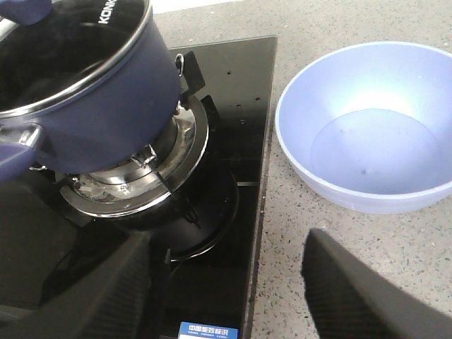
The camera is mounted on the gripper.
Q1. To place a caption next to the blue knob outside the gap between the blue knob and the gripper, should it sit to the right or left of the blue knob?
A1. Left.

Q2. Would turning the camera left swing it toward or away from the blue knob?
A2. Toward.

